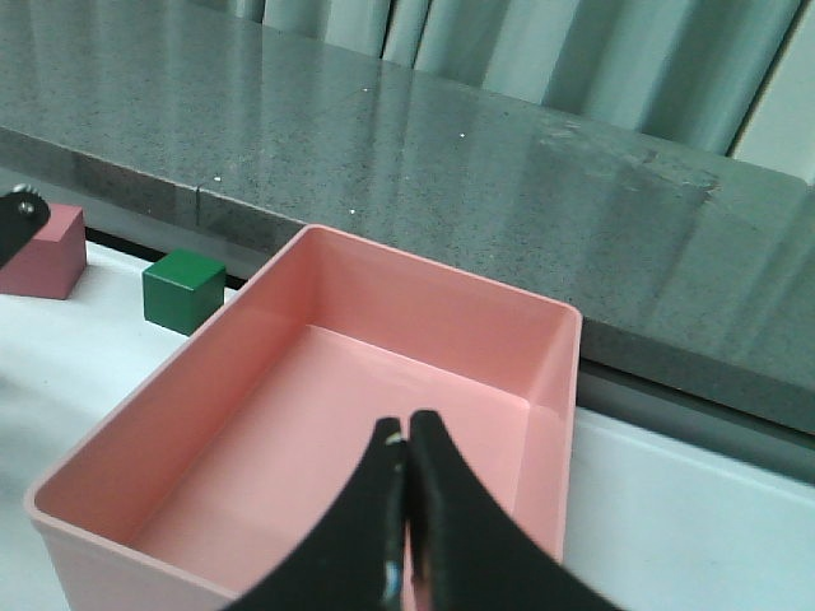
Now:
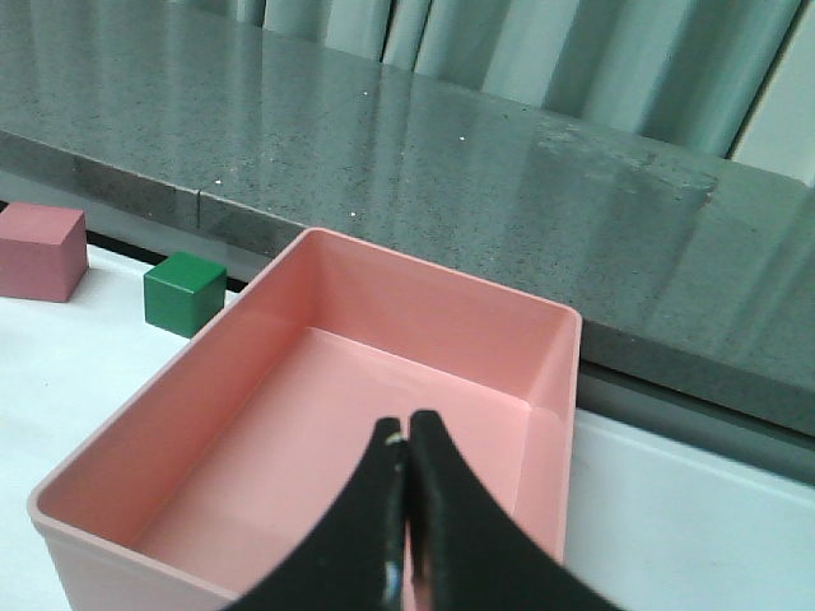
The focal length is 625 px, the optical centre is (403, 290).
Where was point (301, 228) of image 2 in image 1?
[300, 225]
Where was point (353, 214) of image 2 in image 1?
[353, 211]
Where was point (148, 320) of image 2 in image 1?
[147, 317]
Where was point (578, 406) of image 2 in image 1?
[578, 405]
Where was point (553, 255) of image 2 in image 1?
[553, 253]
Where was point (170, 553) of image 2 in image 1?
[168, 551]
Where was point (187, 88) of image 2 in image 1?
[187, 84]
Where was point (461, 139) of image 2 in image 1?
[461, 136]
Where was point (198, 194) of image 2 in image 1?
[197, 190]
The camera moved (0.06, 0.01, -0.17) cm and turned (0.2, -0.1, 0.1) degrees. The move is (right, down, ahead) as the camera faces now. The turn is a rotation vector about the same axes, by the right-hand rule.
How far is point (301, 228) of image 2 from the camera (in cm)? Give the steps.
Same point in image 1: (300, 225)
Lens distortion: small
With the camera's turn undone = (300, 225) rotated by (-0.2, 0.1, -0.1) degrees = (301, 227)
Shift in y = 227 − 228 = -1 px, too small to triangulate
Depth ≈ 54.9 cm
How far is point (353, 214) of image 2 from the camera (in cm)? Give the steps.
Same point in image 1: (353, 211)
Lens distortion: small
With the camera's turn undone = (353, 211) rotated by (-0.2, 0.1, -0.1) degrees = (354, 213)
Shift in x = 354 − 353 = 1 px, too small to triangulate
Depth ≈ 58.8 cm
